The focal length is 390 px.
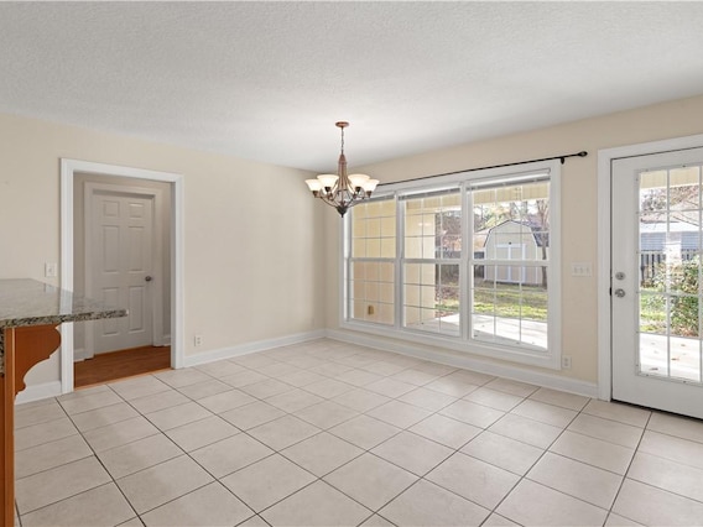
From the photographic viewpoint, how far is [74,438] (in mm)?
2673

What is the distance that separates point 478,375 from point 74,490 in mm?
3405

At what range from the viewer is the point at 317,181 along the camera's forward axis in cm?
342

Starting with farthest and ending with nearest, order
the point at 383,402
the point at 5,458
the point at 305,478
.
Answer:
the point at 383,402 → the point at 305,478 → the point at 5,458

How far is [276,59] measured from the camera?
234 centimetres

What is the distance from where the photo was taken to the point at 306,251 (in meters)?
5.61

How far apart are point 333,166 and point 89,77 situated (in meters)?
3.06

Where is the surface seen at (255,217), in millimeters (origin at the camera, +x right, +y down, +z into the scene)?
(-1222, -592, 4973)

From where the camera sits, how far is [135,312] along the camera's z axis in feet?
17.6

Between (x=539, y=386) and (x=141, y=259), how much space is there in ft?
16.8

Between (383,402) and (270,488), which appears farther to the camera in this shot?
(383,402)

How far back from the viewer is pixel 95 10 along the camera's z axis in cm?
189

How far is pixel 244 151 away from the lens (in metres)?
4.50

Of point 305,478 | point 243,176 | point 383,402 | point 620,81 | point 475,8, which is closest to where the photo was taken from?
point 475,8

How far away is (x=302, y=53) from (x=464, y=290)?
9.82ft

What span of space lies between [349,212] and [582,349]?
3395 millimetres

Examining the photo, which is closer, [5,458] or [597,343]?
[5,458]

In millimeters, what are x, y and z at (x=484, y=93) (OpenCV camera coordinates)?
(975, -1246, 2845)

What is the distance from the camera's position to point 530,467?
2.31m

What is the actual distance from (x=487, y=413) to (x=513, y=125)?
254cm

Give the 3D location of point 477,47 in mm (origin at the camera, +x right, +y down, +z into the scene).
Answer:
(711, -1222, 2198)

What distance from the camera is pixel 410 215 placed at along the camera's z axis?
494cm

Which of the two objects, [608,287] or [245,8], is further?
[608,287]
